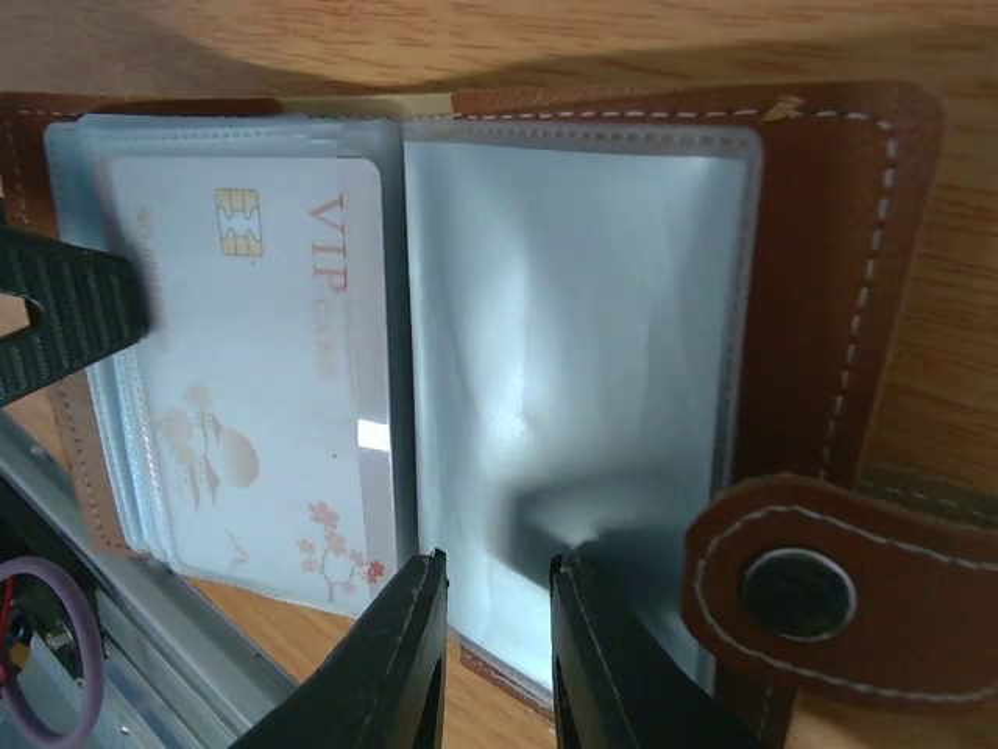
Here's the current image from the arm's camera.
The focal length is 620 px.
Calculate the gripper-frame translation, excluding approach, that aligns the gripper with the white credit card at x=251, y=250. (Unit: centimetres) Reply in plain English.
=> Translate 4.3 centimeters to the left and 4.4 centimeters up.
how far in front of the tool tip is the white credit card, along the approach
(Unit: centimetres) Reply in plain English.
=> Estimated 3.4 centimeters.
